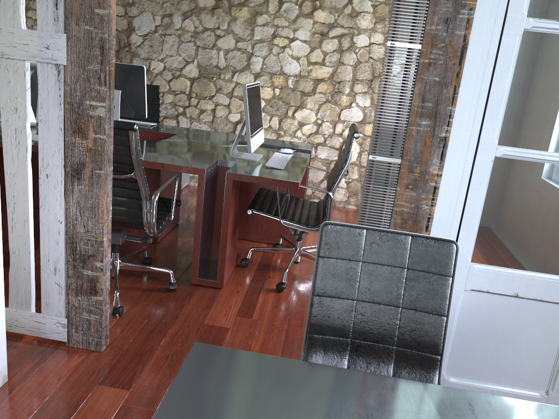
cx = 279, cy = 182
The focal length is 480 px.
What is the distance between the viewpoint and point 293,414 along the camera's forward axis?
3.44 ft

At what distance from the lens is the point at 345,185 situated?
4.82 m

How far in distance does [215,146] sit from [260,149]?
0.32 metres

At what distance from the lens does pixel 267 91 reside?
15.4 feet

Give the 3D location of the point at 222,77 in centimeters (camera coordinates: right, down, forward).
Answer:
(-56, -103, 473)

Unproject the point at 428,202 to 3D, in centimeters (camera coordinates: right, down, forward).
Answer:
(55, 7, 177)

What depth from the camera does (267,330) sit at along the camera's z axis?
256cm

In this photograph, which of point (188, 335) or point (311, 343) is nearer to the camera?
point (311, 343)

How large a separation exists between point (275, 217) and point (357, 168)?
203 cm

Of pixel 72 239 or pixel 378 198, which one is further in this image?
pixel 72 239

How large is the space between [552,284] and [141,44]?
4.18 m

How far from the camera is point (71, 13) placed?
1867 millimetres

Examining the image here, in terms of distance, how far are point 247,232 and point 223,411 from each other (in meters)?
2.68

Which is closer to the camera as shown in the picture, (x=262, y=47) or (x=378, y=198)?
(x=378, y=198)

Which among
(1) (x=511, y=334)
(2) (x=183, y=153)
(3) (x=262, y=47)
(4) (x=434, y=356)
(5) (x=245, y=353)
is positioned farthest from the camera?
(3) (x=262, y=47)

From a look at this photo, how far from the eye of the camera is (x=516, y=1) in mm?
1577

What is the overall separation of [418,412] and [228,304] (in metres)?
1.79

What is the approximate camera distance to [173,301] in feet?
8.96

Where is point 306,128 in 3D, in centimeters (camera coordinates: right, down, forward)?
(26, -53, 474)

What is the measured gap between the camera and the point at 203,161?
9.63 ft

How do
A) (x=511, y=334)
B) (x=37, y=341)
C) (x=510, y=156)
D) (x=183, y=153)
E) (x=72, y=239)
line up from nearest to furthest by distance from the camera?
1. (x=510, y=156)
2. (x=511, y=334)
3. (x=72, y=239)
4. (x=37, y=341)
5. (x=183, y=153)

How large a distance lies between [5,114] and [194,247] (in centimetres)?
127

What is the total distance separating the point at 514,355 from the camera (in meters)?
1.89
